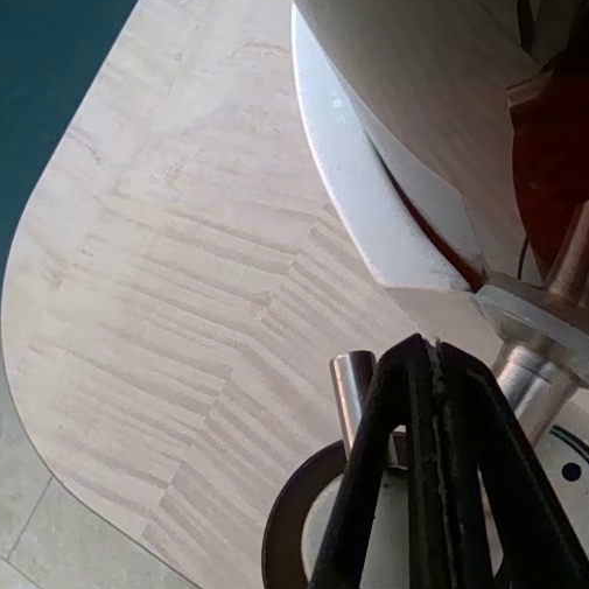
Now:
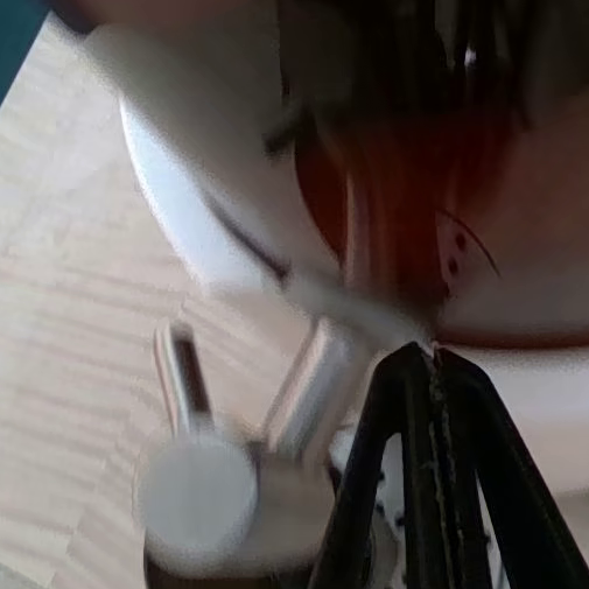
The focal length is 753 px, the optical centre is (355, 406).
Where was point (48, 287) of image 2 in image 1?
[157, 230]
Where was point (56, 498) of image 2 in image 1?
[152, 449]
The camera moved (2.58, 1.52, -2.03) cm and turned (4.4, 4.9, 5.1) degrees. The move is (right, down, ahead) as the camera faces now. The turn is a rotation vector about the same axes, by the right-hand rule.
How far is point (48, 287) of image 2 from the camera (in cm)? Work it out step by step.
In image 1: (157, 230)
Lens distortion: small
Without the rotation = (157, 230) rotated by (-4.4, -4.9, -5.1) degrees = (77, 307)
Parallax in x = 77 − 48 = 29 px
Pixels from centre = 77 − 355 = -278 px
Depth = (focal length × move right − pixels from centre × move ahead) ÷ parallax = (753 × 2.58 − (-278) × (-2.03)) ÷ 29 = (1942.74 − 564.34) ÷ 29 = 1378.4 ÷ 29 = 47.5 cm
